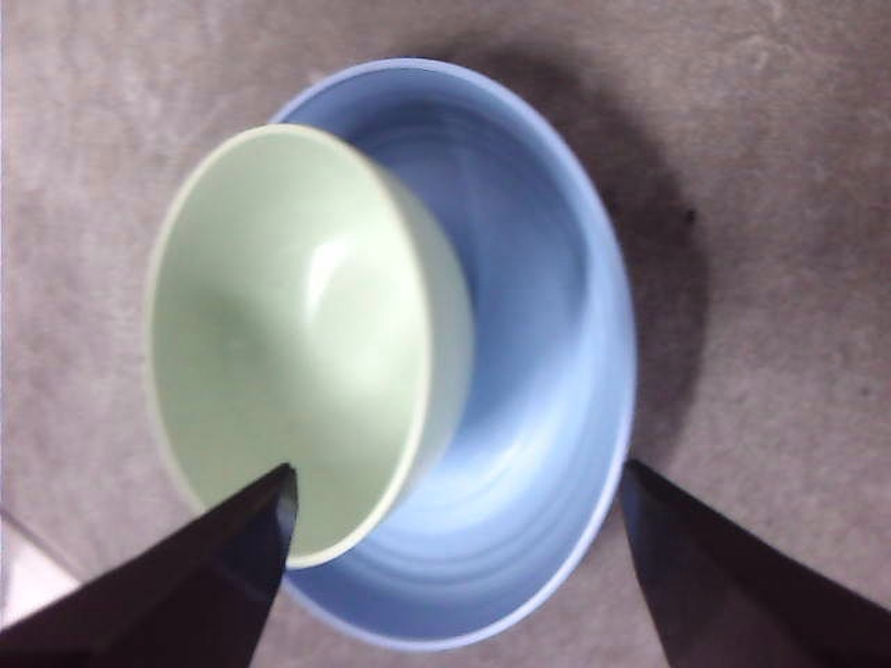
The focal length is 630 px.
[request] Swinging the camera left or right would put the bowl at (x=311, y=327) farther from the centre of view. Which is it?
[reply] right
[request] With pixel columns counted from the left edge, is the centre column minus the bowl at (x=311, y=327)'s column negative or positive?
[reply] positive
